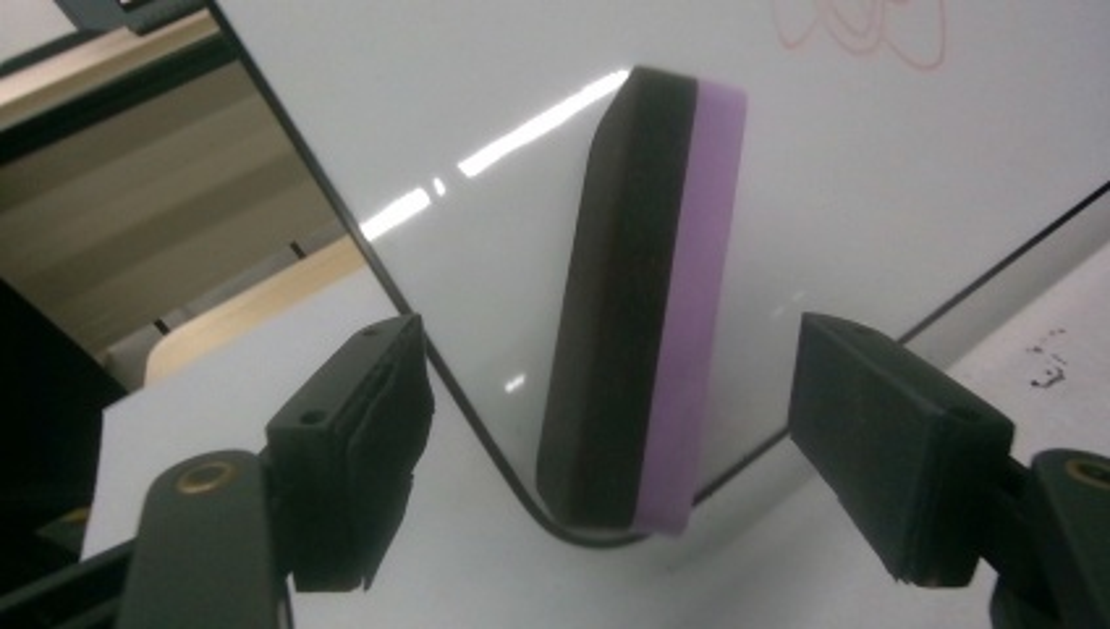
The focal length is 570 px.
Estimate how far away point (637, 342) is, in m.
0.128
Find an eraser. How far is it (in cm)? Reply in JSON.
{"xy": [647, 302], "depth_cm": 12.9}
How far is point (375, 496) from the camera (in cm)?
7.8
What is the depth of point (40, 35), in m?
1.388
